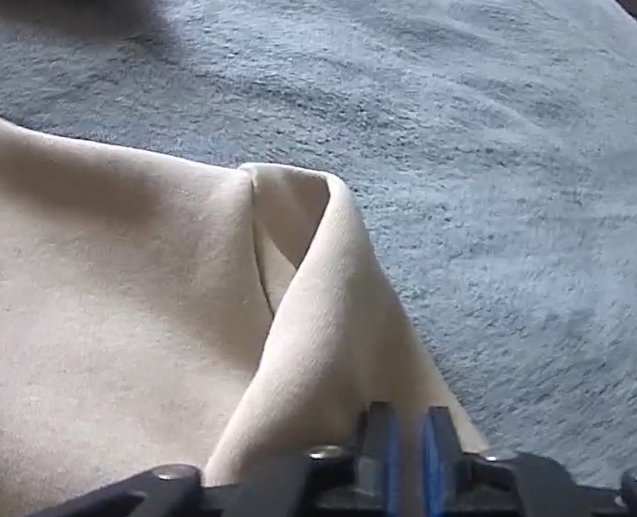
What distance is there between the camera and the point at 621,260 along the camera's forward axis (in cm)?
28.3

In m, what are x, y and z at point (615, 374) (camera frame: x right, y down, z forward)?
(0.103, 0.041, 0.225)

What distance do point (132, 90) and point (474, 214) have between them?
0.134 m

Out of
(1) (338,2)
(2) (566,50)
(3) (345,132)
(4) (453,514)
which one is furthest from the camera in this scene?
(2) (566,50)

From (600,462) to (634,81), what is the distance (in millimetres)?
391

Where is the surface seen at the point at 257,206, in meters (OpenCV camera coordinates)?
(-0.015, -0.013, 0.172)

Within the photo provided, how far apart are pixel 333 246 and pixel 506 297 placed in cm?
9.4

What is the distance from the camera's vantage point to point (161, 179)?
174 millimetres

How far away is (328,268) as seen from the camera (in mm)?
150

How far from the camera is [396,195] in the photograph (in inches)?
9.76

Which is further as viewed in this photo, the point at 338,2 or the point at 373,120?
the point at 338,2

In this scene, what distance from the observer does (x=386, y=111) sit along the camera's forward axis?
0.287 meters

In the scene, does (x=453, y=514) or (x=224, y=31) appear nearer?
(x=453, y=514)

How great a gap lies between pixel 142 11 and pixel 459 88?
0.162m

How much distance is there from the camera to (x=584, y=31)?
1.699 feet

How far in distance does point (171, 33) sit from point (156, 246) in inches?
5.08

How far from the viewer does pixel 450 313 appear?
21.3cm

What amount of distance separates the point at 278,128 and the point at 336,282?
115 mm

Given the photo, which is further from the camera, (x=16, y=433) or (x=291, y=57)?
(x=291, y=57)

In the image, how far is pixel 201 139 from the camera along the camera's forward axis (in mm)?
226

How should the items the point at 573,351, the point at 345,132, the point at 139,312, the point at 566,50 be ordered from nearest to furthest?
the point at 139,312
the point at 573,351
the point at 345,132
the point at 566,50

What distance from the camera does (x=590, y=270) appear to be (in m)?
0.267

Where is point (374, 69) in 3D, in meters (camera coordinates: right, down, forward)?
(0.024, -0.086, 0.308)
